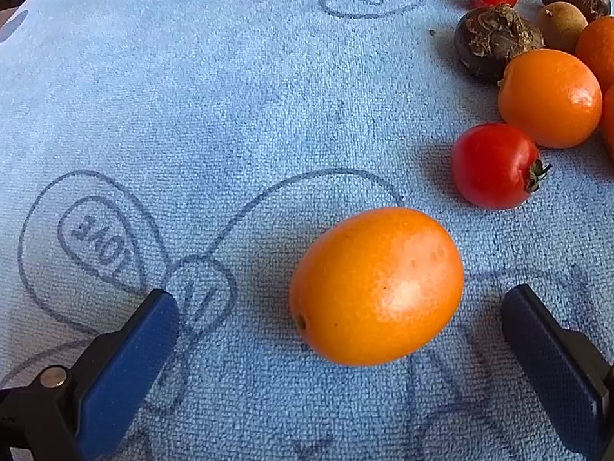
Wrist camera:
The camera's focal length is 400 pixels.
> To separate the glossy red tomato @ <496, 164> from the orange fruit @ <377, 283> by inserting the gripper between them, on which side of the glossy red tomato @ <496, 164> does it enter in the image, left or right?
Left
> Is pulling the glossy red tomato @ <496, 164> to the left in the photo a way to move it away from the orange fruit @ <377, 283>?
No
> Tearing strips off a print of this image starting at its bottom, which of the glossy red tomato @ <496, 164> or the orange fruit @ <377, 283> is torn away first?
The orange fruit
